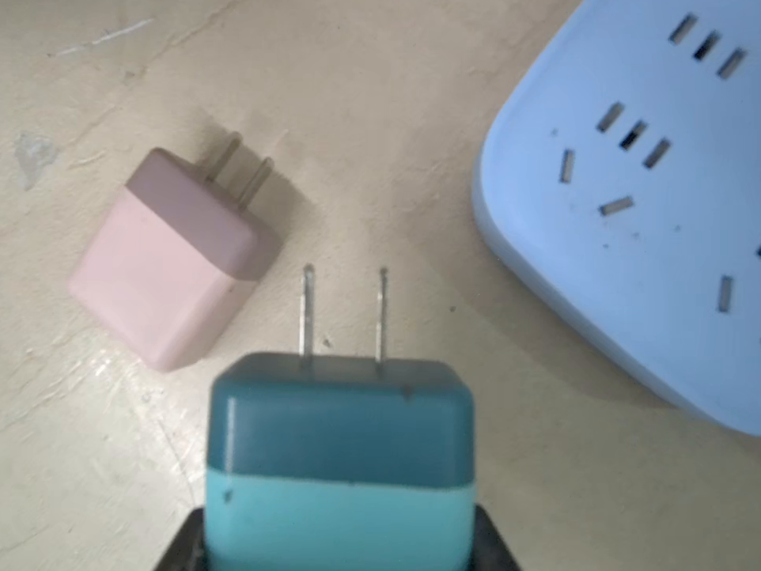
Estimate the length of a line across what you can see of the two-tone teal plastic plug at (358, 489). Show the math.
True size ≈ 3.9 cm
Endpoints: (206, 482), (474, 495)
Size in the image = √((474 − 206)² + (495 − 482)²) = 268 px
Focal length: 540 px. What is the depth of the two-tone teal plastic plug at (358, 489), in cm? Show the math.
Depth = focal length × true size ÷ size in the image = 540 × 3.9 ÷ 268 = 7.9 cm
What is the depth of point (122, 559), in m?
0.163
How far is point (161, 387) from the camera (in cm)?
16.6
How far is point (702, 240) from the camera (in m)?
0.118
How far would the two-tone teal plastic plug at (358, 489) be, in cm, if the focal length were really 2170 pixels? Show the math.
Depth = focal length × true size ÷ size in the image = 2170 × 3.9 ÷ 268 = 31.6 cm
